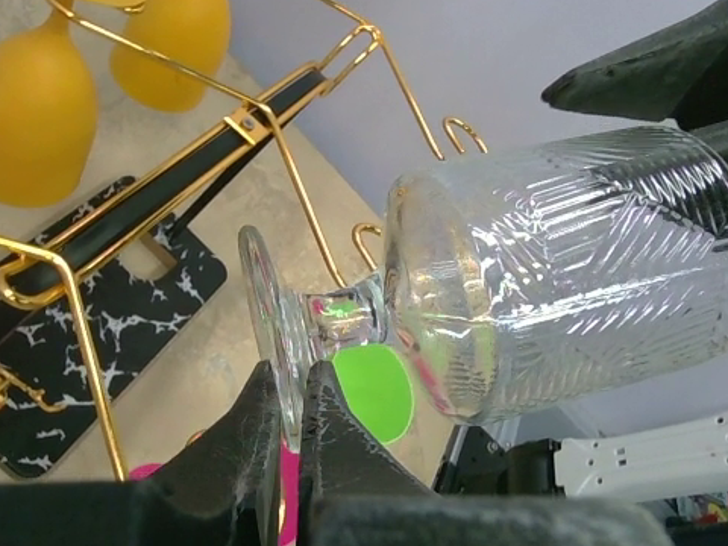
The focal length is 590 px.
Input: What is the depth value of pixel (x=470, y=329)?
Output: 129 millimeters.
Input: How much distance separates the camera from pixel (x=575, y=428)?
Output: 918 millimeters.
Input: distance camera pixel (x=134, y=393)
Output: 493 millimeters.
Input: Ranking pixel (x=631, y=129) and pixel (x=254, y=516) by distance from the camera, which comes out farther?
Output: Pixel (x=631, y=129).
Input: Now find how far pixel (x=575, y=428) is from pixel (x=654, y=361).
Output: 845 millimeters.
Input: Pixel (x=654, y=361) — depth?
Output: 143 millimeters.
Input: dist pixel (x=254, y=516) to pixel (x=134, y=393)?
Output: 474 millimeters.
